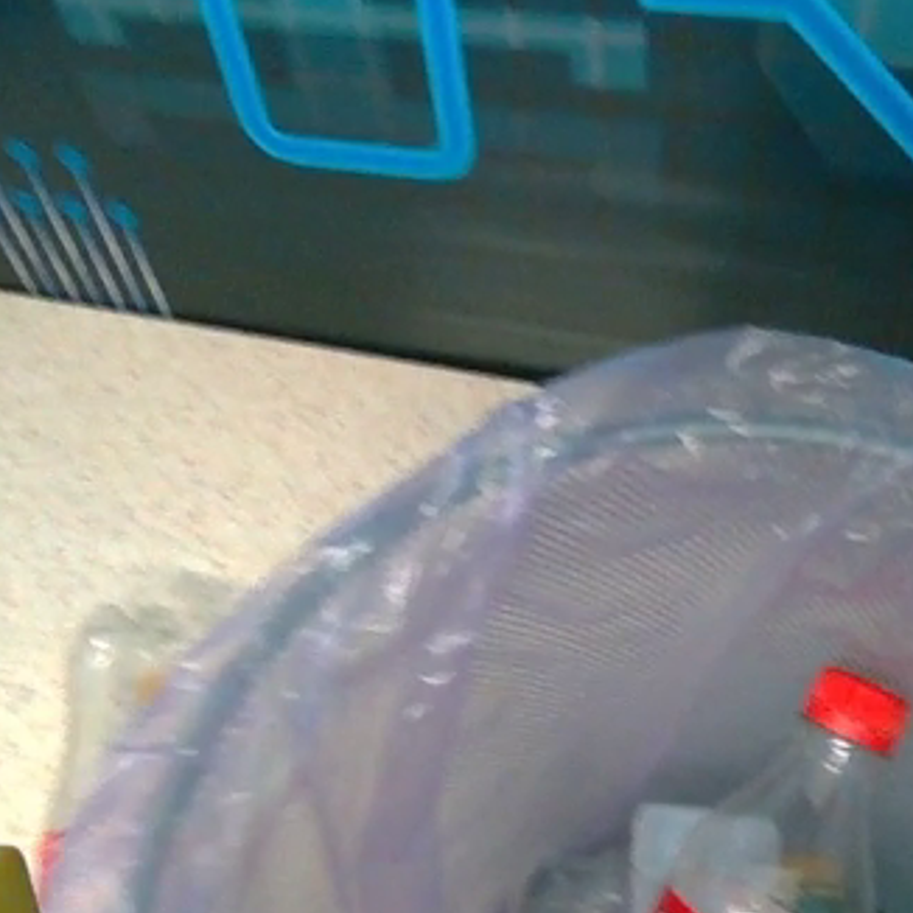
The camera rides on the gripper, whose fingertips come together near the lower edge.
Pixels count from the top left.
Looking at the image, how far left or right of the fingertips is the red cap at (847, 704)? Give it in m. Answer: 0.105m right, roughly.
Camera distance of the red cap at (847, 704)? Give it in m. Answer: 0.334m.
